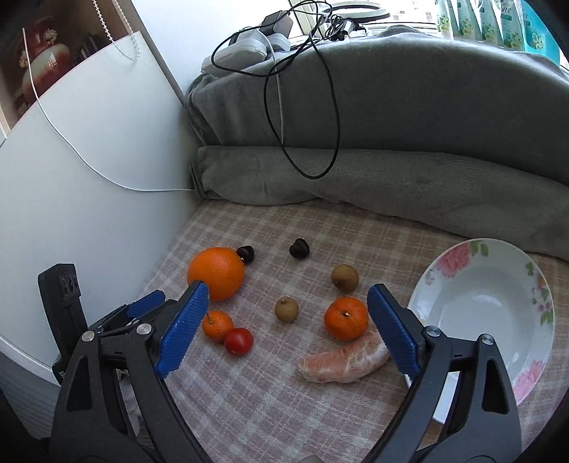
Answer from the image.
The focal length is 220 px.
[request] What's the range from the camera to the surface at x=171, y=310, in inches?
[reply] Roughly 3.2 in.
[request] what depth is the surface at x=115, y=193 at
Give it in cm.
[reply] I'd say 29.3 cm.
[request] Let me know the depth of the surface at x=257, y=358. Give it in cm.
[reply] 20.1 cm, roughly.
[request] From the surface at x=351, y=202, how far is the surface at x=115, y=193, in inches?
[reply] They're about 15.1 in apart.
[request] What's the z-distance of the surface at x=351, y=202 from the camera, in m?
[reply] The depth is 0.274 m.
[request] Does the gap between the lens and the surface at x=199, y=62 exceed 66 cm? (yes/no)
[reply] No.
